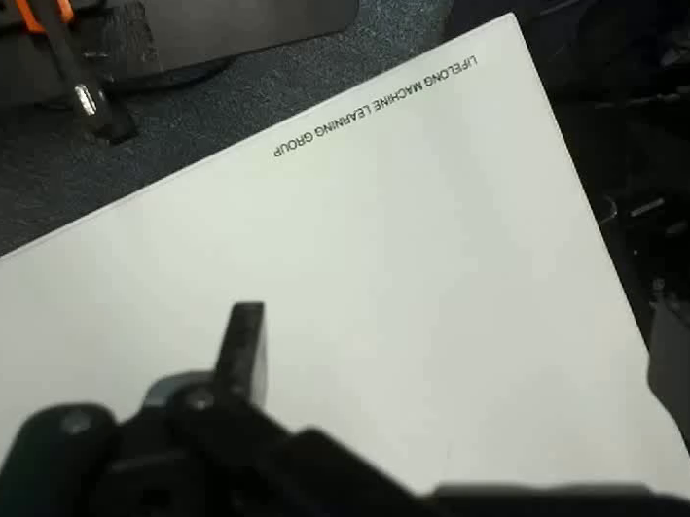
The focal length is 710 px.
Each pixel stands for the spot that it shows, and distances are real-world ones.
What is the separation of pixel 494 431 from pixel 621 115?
0.926m

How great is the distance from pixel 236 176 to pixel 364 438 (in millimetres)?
215

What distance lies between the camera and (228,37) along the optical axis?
463mm

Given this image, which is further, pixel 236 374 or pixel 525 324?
pixel 525 324

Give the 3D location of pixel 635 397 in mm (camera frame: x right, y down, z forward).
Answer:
(224, 108, 565)

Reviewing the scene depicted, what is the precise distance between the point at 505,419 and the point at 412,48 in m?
0.900

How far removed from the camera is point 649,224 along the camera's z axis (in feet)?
4.037

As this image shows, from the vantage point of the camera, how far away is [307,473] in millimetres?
91

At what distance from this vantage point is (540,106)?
1.692 feet

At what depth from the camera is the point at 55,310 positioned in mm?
480

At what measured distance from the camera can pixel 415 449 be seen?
1.779 feet

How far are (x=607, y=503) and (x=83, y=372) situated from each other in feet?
1.483

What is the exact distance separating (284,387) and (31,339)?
17.8 centimetres

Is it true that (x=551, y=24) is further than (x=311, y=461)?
Yes

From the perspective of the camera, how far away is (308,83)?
1.265 meters

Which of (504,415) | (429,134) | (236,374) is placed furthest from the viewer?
(504,415)

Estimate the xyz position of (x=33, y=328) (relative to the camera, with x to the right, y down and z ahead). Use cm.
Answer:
(-21.2, 4.8, 48.0)

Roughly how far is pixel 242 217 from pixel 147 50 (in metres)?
0.127

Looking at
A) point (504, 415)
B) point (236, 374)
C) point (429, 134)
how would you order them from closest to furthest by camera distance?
point (236, 374) → point (429, 134) → point (504, 415)

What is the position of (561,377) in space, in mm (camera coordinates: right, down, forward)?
(163, 90, 551)

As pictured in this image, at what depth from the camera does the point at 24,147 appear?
1.178m

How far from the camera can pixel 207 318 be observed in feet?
1.639

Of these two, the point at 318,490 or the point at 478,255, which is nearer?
the point at 318,490
